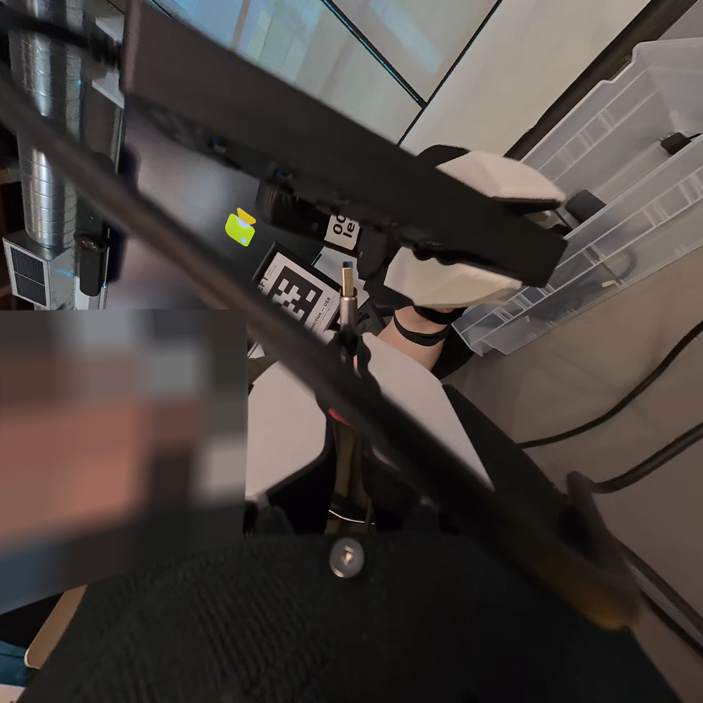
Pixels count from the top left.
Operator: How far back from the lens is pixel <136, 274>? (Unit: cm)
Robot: 175.3 centimeters, roughly.
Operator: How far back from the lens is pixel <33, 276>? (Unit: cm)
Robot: 268.9 centimeters, roughly.
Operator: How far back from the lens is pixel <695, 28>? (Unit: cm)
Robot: 39.8 centimeters, roughly.
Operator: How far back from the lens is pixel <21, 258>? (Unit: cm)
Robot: 257.9 centimeters, roughly.
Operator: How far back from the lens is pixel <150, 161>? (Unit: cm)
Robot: 132.8 centimeters, roughly.
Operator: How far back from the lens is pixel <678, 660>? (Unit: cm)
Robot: 16.6 centimeters, roughly.
